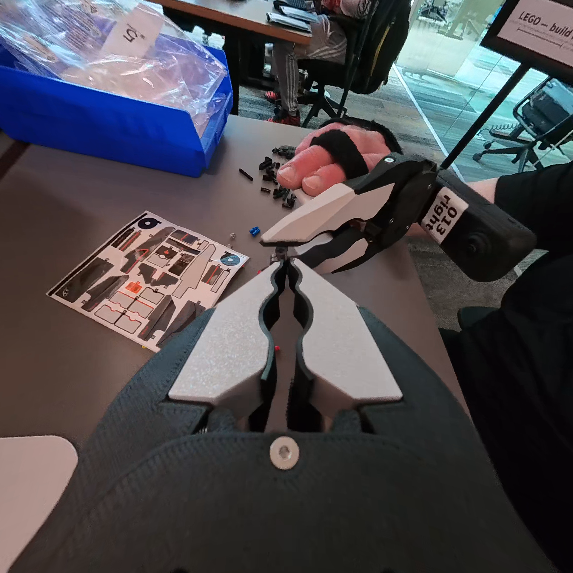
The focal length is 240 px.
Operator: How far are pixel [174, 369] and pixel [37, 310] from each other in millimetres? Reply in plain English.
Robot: My estimate is 278 millimetres.
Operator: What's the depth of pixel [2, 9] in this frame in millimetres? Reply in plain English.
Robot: The camera is 284 millimetres from pixel [2, 9].
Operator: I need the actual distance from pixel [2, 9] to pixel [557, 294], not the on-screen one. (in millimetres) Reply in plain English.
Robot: That's roughly 769 millimetres.
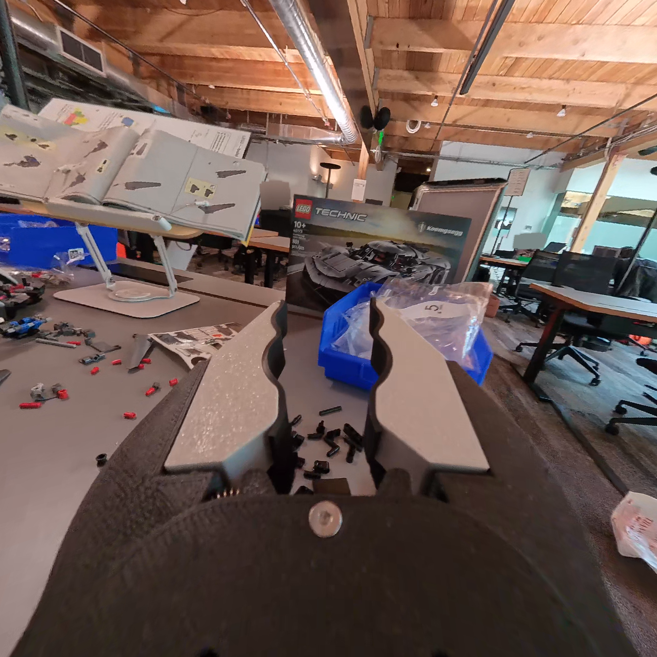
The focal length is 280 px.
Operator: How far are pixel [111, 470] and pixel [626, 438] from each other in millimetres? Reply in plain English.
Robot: My estimate is 2532 millimetres.
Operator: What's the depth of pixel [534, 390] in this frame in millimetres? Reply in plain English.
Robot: The camera is 2024 millimetres from pixel [534, 390].
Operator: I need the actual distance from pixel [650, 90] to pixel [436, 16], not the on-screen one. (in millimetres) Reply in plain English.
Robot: That's roughly 3464 millimetres.
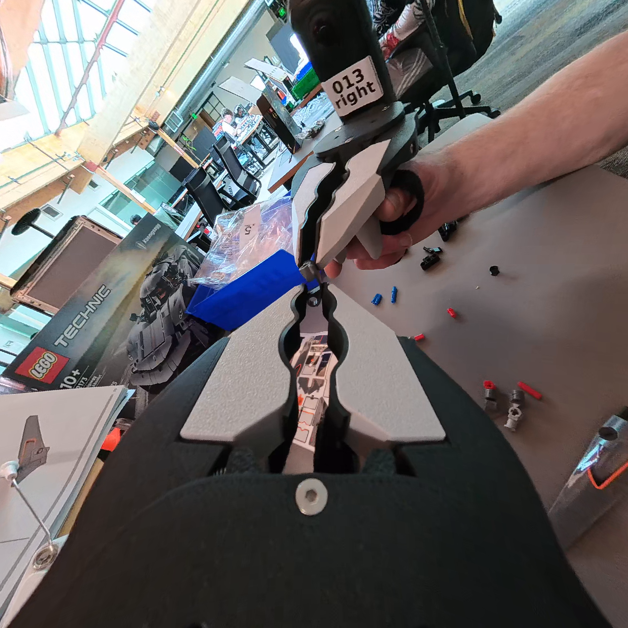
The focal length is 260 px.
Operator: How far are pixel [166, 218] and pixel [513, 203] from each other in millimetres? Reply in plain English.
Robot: My estimate is 5603 millimetres.
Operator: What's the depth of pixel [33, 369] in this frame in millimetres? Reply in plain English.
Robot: The camera is 348 millimetres from pixel [33, 369].
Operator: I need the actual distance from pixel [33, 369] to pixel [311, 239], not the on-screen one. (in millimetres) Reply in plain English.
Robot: That's roughly 434 millimetres.
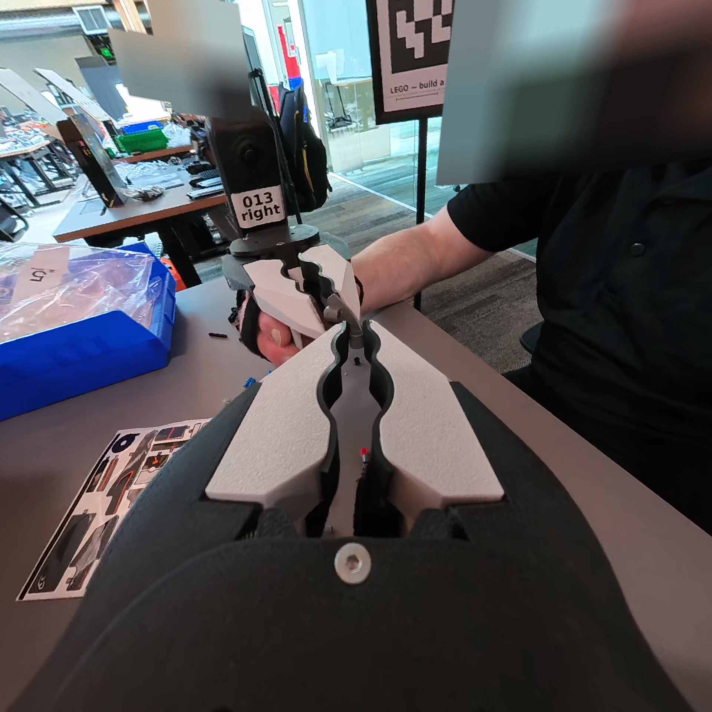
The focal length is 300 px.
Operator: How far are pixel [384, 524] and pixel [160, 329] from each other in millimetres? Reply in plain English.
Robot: My estimate is 357 millimetres.
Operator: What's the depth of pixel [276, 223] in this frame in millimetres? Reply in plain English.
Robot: The camera is 260 millimetres from pixel [276, 223].
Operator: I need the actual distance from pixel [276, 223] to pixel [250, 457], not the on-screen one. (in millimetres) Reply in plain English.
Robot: That's roughly 239 millimetres.
